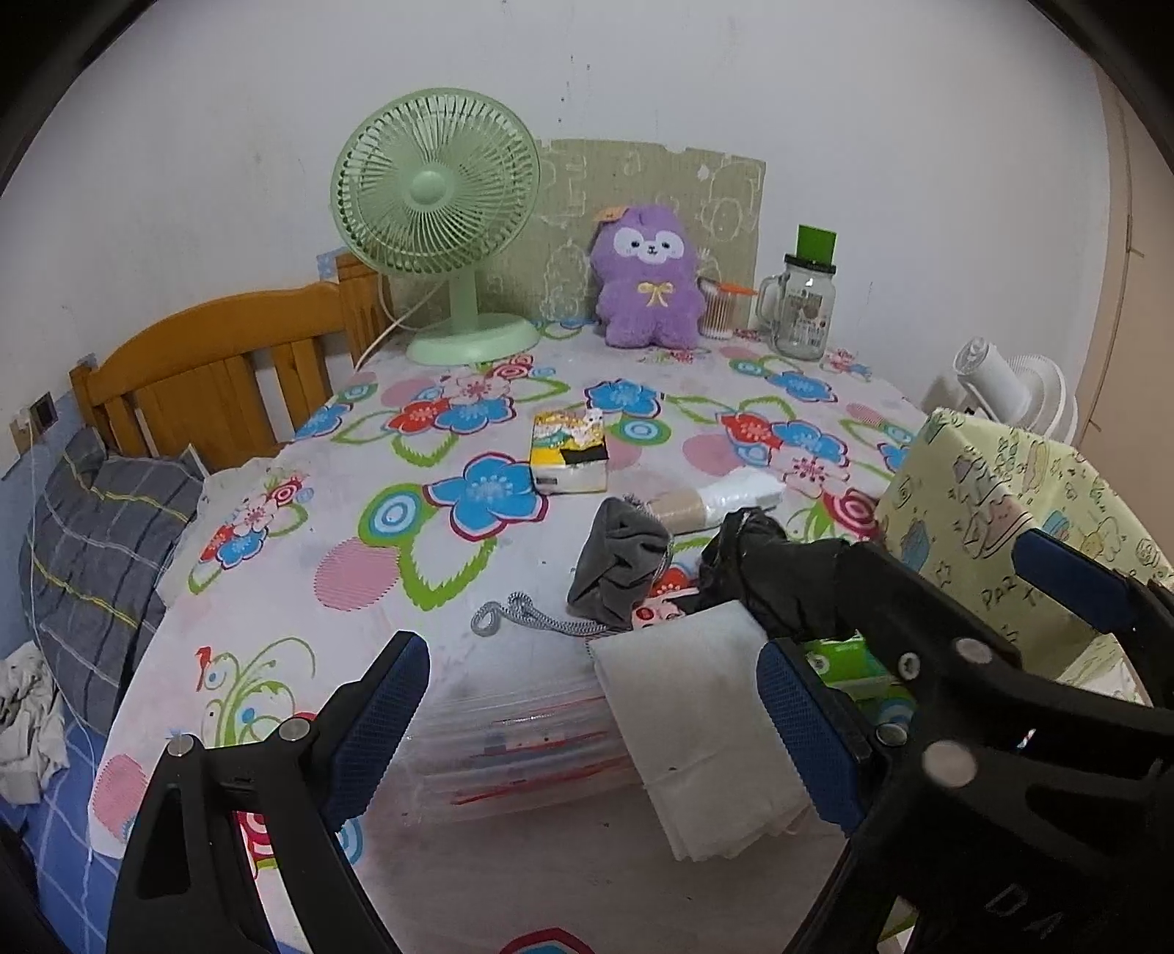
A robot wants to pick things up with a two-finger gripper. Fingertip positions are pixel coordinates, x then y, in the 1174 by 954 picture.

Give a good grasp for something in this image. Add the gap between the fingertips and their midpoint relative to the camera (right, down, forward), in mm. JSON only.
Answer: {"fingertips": [[519, 459], [619, 456]], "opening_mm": 71, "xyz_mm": [-16, -39, 318]}

